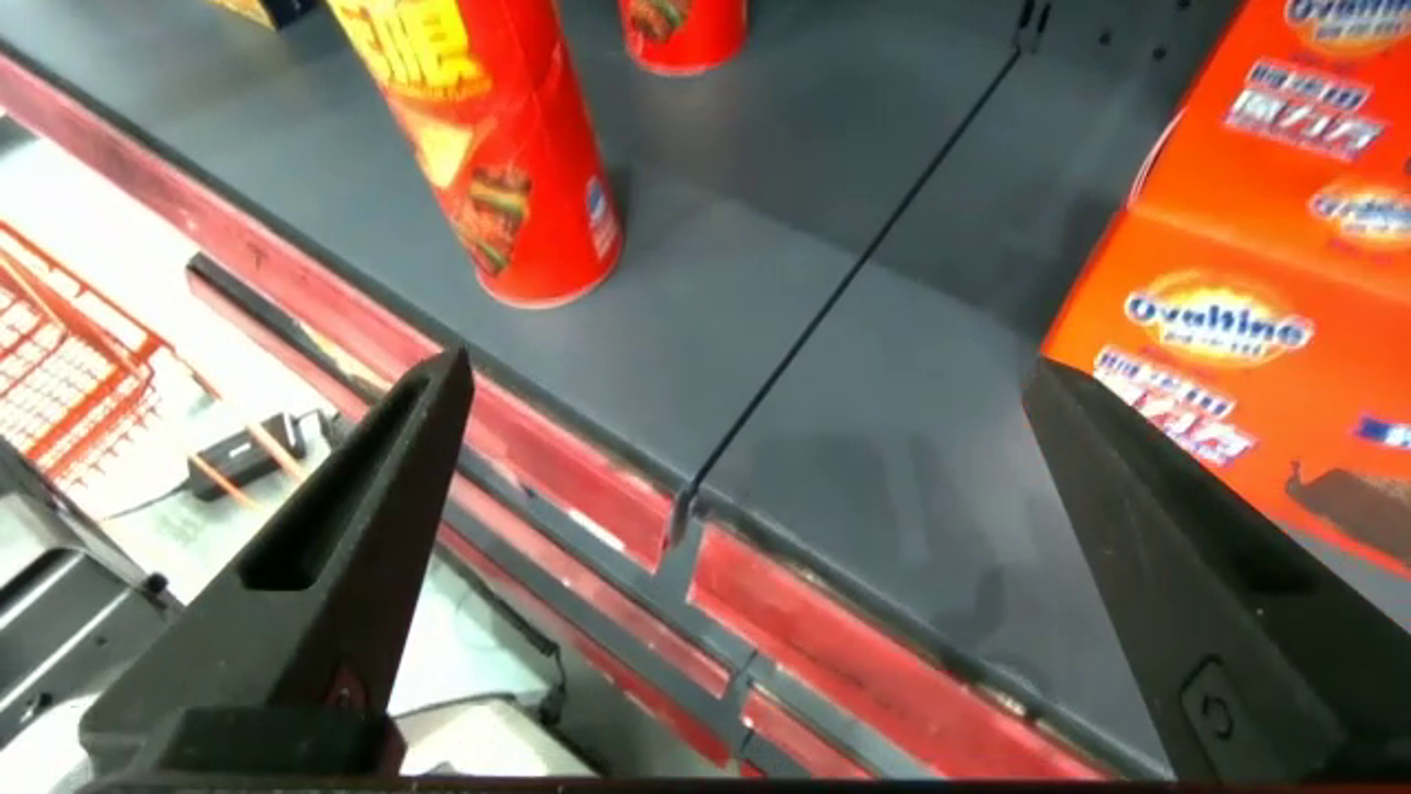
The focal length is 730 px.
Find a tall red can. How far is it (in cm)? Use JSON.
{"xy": [464, 56], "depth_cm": 21.2}
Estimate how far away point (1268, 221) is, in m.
0.184
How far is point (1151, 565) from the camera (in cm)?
8.8
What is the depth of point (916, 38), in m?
0.393
